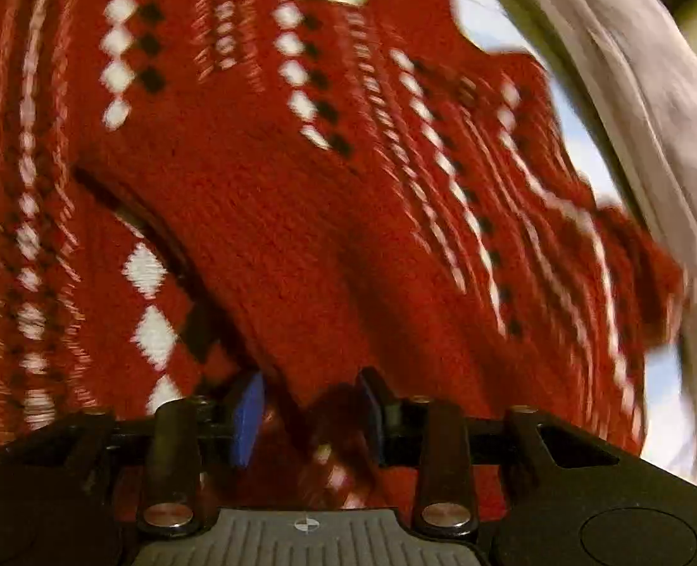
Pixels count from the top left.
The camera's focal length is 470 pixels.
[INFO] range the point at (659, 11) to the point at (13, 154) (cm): 78.2
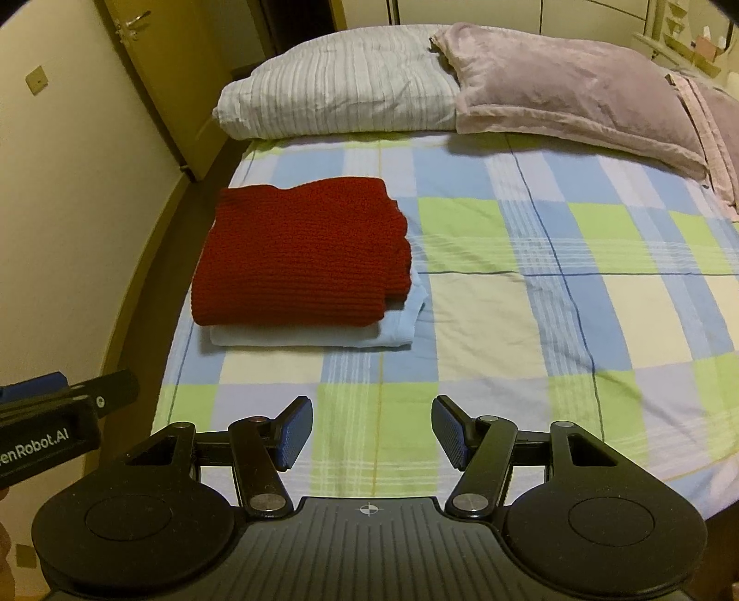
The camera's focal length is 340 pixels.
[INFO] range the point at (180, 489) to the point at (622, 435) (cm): 47.4
